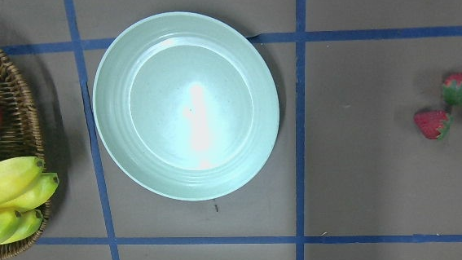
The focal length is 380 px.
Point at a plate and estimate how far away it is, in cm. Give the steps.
Position in the image: (185, 102)
Opposite edges: (186, 12), (186, 200)
Apparent span = 200 - 12 = 188 px
Actual span ≈ 19.5 cm
Distance from the camera = focal length * actual span / apparent span = 380 * 19.5 / 188 = 39.4 cm
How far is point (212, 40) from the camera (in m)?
0.385
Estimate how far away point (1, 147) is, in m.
0.442
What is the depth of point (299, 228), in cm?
46.8
